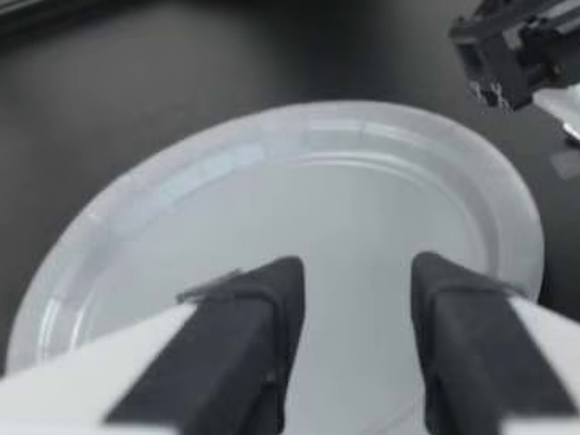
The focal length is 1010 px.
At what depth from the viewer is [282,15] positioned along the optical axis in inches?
26.69

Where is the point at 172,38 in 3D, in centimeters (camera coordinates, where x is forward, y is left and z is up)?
(69.9, 7.9, 12.1)

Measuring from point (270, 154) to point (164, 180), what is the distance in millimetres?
60

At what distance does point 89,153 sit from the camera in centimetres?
62.3

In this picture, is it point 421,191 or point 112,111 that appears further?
point 112,111

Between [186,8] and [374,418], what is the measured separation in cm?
40.6

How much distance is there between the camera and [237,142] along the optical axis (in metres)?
0.568

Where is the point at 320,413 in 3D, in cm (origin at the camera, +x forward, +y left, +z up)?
(41.5, -1.2, -8.1)

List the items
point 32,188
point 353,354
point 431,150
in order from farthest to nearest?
point 32,188 > point 431,150 > point 353,354

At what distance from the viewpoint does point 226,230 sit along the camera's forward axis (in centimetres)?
52.4

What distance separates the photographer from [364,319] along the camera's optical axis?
1.466ft

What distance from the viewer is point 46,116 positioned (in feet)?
2.206

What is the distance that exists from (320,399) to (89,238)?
0.180 m

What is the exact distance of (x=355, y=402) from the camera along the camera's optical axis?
1.358 feet

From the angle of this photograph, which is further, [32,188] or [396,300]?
[32,188]

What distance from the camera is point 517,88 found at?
0.350 meters

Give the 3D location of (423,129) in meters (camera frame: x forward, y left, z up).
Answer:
(0.522, -0.069, 0.045)

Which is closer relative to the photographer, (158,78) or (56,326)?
(56,326)

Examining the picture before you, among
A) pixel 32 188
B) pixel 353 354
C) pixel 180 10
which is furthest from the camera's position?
pixel 180 10

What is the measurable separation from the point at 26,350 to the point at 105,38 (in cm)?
30.7

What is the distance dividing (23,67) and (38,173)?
14.1 centimetres

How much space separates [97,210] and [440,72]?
0.676 feet

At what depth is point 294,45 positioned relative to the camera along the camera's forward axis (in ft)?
2.113
